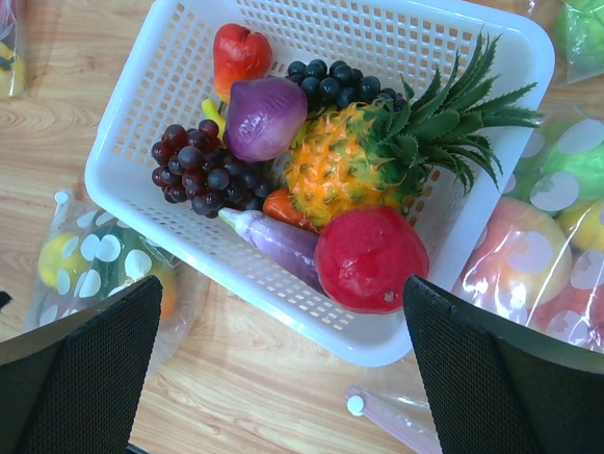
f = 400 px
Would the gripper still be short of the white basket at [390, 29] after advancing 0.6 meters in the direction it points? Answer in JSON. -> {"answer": false}
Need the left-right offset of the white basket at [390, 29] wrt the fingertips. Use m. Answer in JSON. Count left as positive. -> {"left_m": -0.087}
